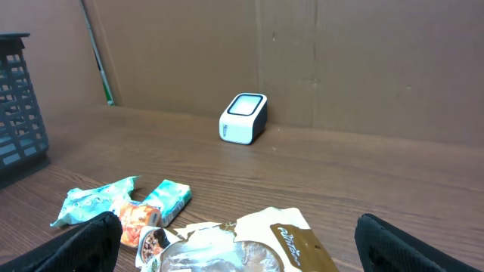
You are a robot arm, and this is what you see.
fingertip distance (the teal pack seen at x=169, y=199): 30cm.
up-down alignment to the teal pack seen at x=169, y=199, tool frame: Down 17cm.
